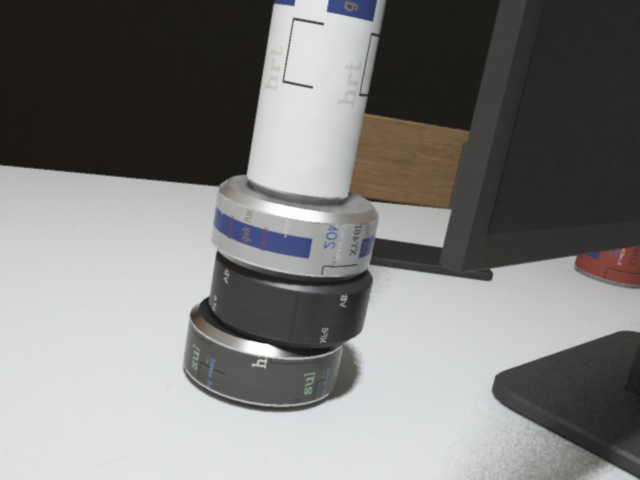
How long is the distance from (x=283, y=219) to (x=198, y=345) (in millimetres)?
84

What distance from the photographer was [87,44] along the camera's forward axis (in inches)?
128.57

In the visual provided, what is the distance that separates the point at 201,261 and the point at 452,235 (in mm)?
392

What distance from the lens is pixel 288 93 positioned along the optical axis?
1.126ft

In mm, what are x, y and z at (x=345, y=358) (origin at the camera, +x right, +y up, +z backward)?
(16, -73, -450)

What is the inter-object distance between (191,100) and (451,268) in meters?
3.325

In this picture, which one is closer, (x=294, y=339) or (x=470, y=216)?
(x=470, y=216)

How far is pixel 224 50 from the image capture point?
3373 millimetres

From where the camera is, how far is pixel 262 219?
1.134ft

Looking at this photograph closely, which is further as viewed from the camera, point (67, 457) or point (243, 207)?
point (243, 207)

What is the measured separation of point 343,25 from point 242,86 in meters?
3.182

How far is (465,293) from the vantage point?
62.8 cm

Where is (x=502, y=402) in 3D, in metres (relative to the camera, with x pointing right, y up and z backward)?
(0.106, -0.094, -0.425)

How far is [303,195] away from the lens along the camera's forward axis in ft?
1.159

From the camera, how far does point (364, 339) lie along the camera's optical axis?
0.486 m

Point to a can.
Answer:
(289, 306)

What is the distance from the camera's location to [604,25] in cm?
22.5

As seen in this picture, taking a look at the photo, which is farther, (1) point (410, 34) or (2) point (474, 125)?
(1) point (410, 34)
